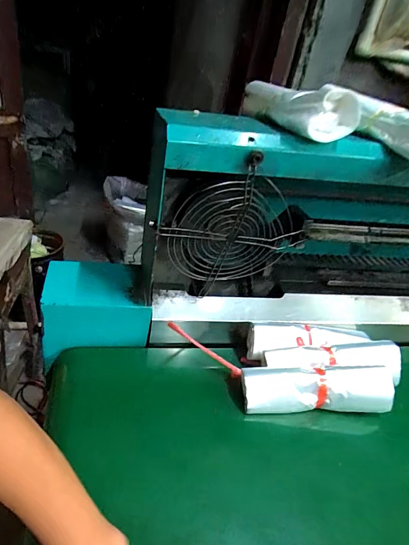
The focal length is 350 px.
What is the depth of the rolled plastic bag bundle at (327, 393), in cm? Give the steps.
Endpoints: (242, 391), (395, 390)
Actual size ~ 22.2 cm
Size in the image = sqrt((395 - 242)**2 + (391 - 390)**2) = 153 px
Distance from the camera = focal length * actual size / size in the image = 350 * 22.2 / 153 = 50.8 cm
